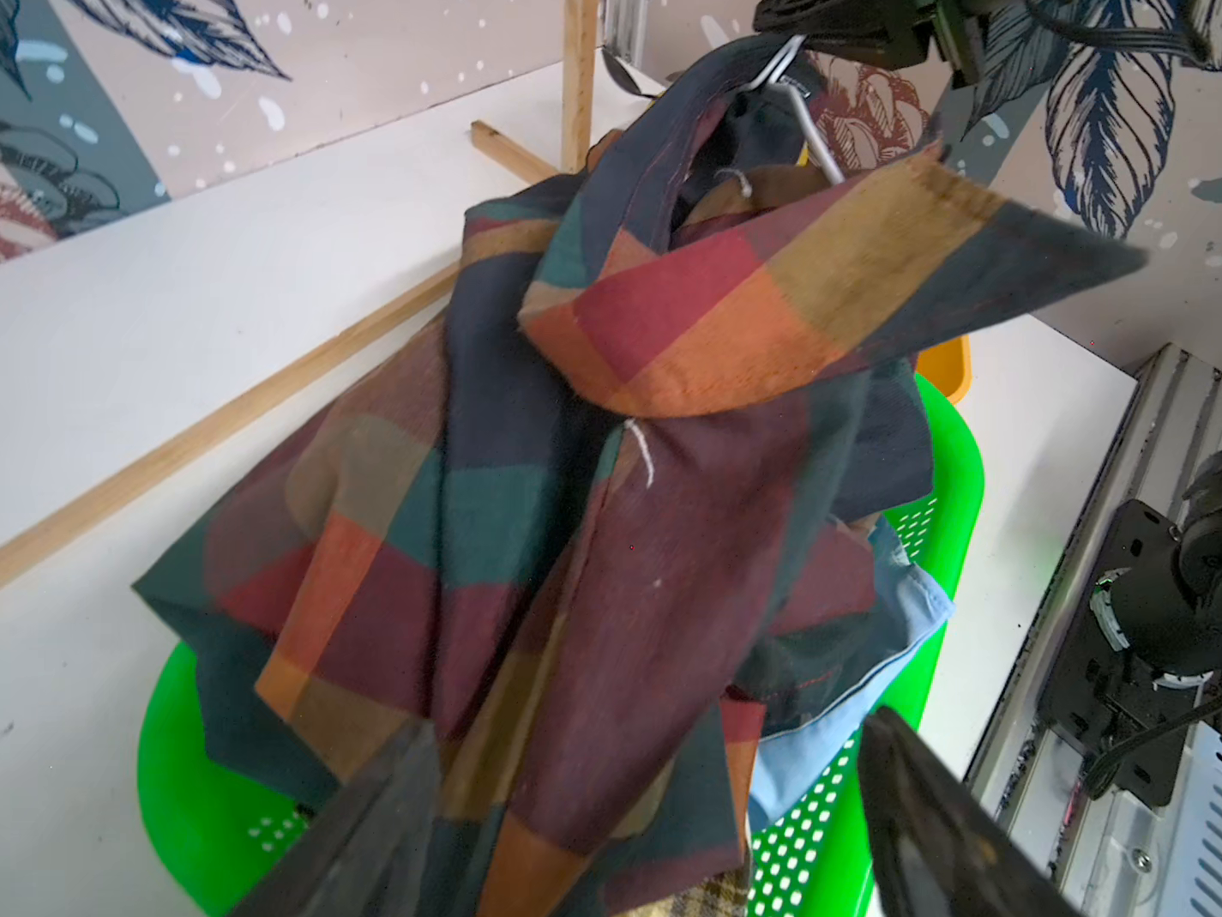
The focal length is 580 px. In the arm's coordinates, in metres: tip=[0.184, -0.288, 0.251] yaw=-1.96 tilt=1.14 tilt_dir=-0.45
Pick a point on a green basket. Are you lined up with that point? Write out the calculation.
Green basket: pixel (221, 825)
Where the gripper would land if lowered straight down: (610, 783)
Error right in the picture ~ -0.127 m
Error up in the picture ~ 0.001 m
Picture right, in the arm's axes = (cos(yaw), sin(yaw)) = (cos(-1.96), sin(-1.96)) = (-0.379, -0.925)
Picture up, in the arm's axes = (-sin(yaw), cos(yaw)) = (0.925, -0.379)
Move = error right * picture right + error up * picture up = -0.127 * (-0.379, -0.925) + 0.001 * (0.925, -0.379) = (0.049, 0.117) m
New position = tip + move = (0.184, -0.288) + (0.049, 0.117) = (0.233, -0.171) m
Distance to move = sqrt(0.049**2 + 0.117**2) = 0.127 m
Lined up (within 0.02 m)? 0.127 >= 0.02, so no
